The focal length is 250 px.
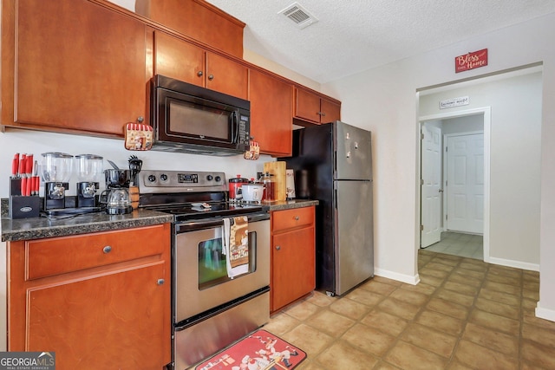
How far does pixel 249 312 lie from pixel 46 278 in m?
1.22

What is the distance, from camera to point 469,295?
2.50 meters

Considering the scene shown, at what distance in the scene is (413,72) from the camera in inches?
109

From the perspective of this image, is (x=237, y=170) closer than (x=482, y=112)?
Yes

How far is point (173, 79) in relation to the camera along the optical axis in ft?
5.50

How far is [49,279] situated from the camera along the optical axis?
1.09 meters

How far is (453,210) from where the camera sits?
531 centimetres

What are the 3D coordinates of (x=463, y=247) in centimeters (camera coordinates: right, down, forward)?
(313, 105, 425)

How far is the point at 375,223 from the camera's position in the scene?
308cm

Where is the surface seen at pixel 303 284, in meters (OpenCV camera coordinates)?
(0.25, 0.93, 2.36)

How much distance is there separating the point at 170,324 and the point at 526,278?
382cm

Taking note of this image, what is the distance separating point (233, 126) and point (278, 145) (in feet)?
2.09

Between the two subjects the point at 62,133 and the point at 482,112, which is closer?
the point at 62,133

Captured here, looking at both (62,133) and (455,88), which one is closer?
(62,133)

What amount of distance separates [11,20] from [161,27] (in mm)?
748

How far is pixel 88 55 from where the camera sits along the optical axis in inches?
56.6

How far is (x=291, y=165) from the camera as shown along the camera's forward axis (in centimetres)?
286

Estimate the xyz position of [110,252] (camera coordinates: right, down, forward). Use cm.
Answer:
(-81, 33, 123)

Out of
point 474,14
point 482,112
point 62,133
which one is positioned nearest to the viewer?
point 62,133

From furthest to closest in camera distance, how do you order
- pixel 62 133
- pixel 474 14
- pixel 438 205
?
pixel 438 205
pixel 474 14
pixel 62 133

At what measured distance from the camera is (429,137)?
4352 mm

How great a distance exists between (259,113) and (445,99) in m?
3.17

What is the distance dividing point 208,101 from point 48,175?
1079 mm
